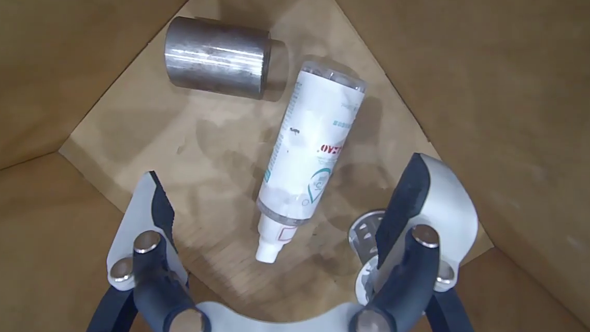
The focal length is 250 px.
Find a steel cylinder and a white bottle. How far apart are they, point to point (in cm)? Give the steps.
Steel cylinder: pixel (217, 62), depth ~ 12.9 cm
White bottle: pixel (312, 143), depth ~ 13.8 cm
Difference across the image ~ 6.6 cm
Depth difference = 13.8 - 12.9 = 0.9 cm
Total distance = sqrt(difference across the image**2 + depth difference**2) = sqrt(6.6**2 + 0.9**2) = 6.7 cm
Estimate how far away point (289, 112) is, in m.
0.15
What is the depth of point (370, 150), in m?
0.18
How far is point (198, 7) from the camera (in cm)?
15.1
